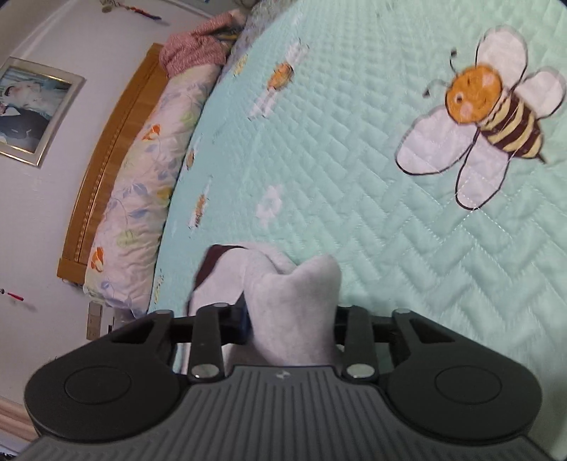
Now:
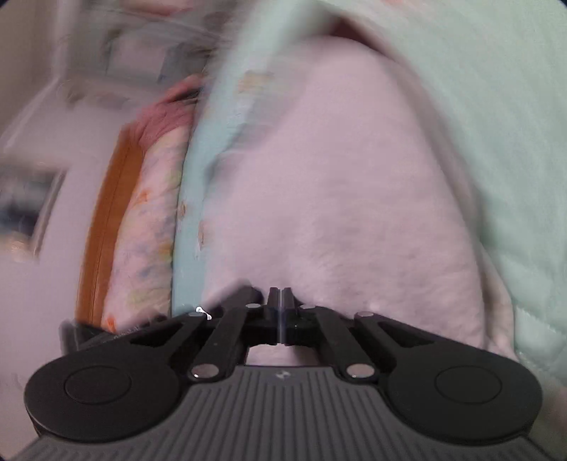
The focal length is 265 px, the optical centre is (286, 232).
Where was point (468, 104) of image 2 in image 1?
hidden
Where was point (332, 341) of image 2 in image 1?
on the gripper
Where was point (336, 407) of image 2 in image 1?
on the gripper
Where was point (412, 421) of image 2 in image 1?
on the gripper
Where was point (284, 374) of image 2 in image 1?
on the gripper
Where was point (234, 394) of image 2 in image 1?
on the gripper
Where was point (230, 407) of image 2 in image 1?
on the gripper
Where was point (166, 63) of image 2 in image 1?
out of view
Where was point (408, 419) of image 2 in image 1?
on the gripper
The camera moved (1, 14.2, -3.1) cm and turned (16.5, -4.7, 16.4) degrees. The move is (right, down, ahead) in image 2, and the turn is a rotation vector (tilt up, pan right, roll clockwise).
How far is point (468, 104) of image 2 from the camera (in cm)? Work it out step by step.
In image 1: hidden, so can't triangulate
Depth ≈ 11.1 cm
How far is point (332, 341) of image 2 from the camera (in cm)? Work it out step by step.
In image 1: it moves with the camera, so can't triangulate
Depth ≈ 7.1 cm
